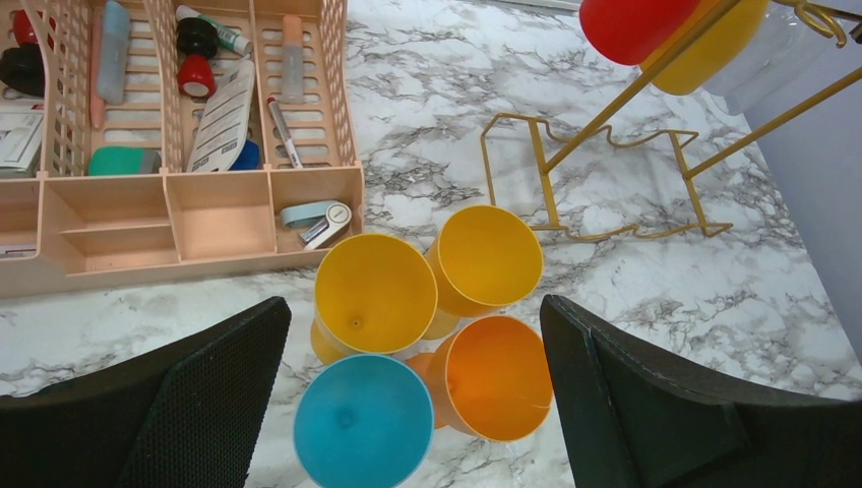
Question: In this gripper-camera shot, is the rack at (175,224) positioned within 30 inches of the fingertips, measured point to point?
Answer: yes

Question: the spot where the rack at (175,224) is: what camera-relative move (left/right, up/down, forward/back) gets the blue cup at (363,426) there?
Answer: 6.4 inches left; 6.4 inches up; 0.7 inches forward

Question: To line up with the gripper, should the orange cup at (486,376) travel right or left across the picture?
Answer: left

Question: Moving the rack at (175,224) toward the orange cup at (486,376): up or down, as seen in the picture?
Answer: down

